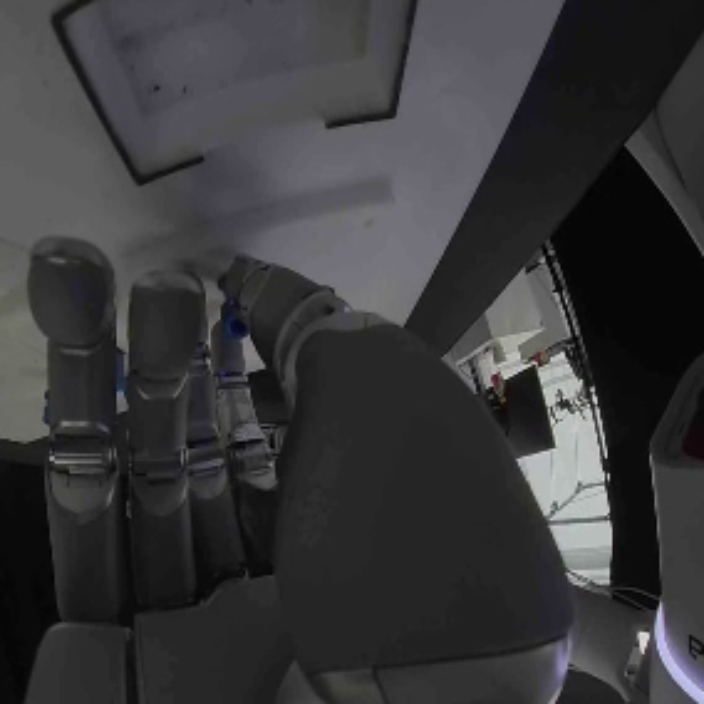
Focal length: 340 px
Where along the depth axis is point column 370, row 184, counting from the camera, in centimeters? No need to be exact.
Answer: About 12 cm.
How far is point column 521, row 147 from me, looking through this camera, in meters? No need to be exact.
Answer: Its depth is about 0.13 m.
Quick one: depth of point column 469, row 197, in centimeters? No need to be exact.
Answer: 15 cm, roughly.
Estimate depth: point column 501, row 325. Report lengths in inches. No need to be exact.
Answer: 62 in or so.
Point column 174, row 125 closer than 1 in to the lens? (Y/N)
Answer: N
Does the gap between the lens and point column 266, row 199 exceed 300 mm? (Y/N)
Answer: N
